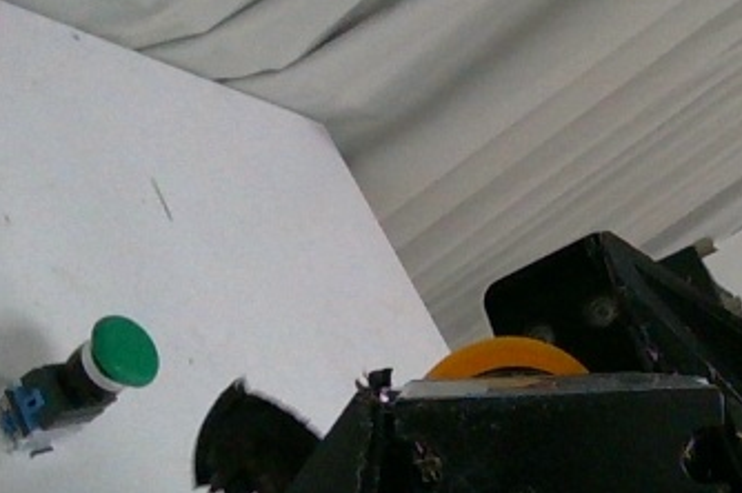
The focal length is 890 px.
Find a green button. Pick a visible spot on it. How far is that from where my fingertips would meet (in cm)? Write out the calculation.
Where the fingertips would meet: pixel (537, 391), depth: about 10.2 cm
Green button: pixel (125, 349), depth: about 41.3 cm
Forward = object depth - fingertip depth = 41.3 - 10.2 = 31.1 cm
Right of the fingertips: about -16.5 cm
Down from the fingertips: about 4.6 cm
Distance = sqrt(forward^2 + right^2 + down^2) = sqrt(31.1^2 + (-16.5)^2 + 4.6^2) = 35.5 cm
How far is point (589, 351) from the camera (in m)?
0.17
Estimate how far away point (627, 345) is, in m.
0.17
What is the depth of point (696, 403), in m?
0.09
